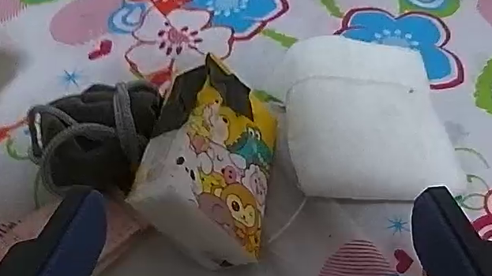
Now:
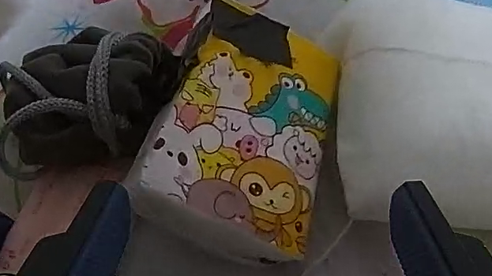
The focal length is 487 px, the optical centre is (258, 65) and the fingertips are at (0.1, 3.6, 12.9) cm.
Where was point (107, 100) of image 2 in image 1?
[133, 124]
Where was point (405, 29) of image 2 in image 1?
[332, 62]
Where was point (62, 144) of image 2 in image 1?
[94, 162]
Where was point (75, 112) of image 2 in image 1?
[106, 134]
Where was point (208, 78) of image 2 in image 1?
[207, 117]
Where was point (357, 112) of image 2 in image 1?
[300, 121]
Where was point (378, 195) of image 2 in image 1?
[320, 176]
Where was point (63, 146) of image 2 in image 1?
[93, 164]
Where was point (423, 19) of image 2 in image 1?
[346, 55]
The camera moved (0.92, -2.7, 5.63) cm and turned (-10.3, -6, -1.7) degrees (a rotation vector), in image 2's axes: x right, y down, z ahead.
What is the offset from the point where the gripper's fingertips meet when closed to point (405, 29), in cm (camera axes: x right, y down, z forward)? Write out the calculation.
Match in image 1: (332, 62)
Lens distortion: small
Without the rotation = (332, 62) rotated by (10.3, 6, 1.7) degrees = (389, -25)
Disparity in y = -25 − 29 = -54 px
Pixels from centre = -25 − 65 = -90 px
Depth = (focal length × move down − pixels from centre × move ahead) ÷ disparity = (487 × (-2.7) − (-90) × 5.63) ÷ (-54) = (-1314.9 − (-506.7)) ÷ (-54) = -808.2 ÷ (-54) = 15.0 cm
Right of the camera ≈ 4.7 cm
Down from the camera ≈ -1.1 cm
From the fingertips = (right, down, depth) − fingertips = (4.7, -1.1, 15.0) − (0.1, 3.6, 12.9) = (4.6, -4.7, 2.1) cm
Is that point where the fingertips would close? no
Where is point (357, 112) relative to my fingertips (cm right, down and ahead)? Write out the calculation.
Match in image 1: (300, 121)
Lens distortion: small
Without the rotation = (300, 121) rotated by (10.3, 6, 1.7) degrees = (351, 35)
Disparity in y = 35 − 112 = -77 px
Pixels from centre = 35 − 65 = -30 px
Depth = (focal length × move down − pixels from centre × move ahead) ÷ disparity = (487 × (-2.7) − (-30) × 5.63) ÷ (-77) = (-1314.9 − (-168.9)) ÷ (-77) = -1146 ÷ (-77) = 14.9 cm
Right of the camera = (x − centre x) × depth ÷ focal length = (357 − 258) × 14.9 ÷ 487 = 3.0 cm
Down from the camera = (y − centre y) × depth ÷ focal length = (112 − 65) × 14.9 ÷ 487 = 1.4 cm
From the fingertips = (right, down, depth) − fingertips = (3.0, 1.4, 14.9) − (0.1, 3.6, 12.9) = (2.9, -2.2, 2.0) cm
Is that point where the fingertips would close? no
